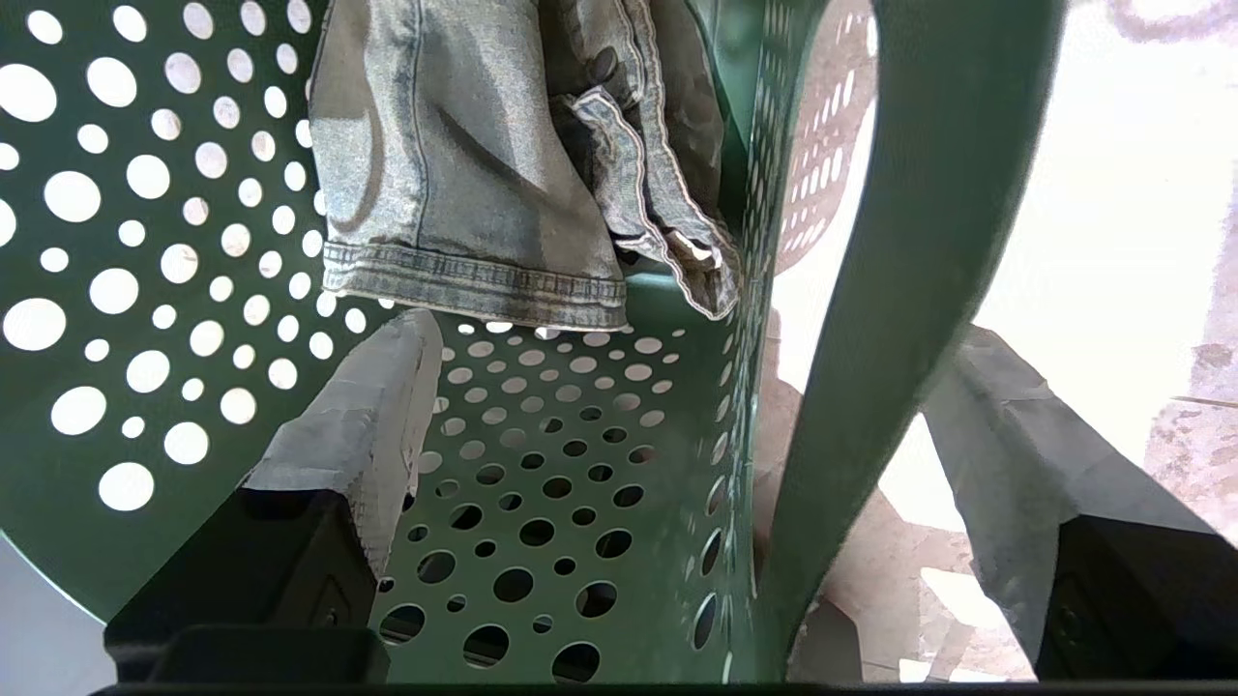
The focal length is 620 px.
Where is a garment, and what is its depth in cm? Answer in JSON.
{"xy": [466, 228], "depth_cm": 31.6}
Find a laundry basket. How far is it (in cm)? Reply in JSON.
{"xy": [569, 578], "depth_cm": 28.9}
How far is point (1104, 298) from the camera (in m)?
0.39
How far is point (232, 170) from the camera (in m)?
0.30
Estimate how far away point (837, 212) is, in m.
0.40
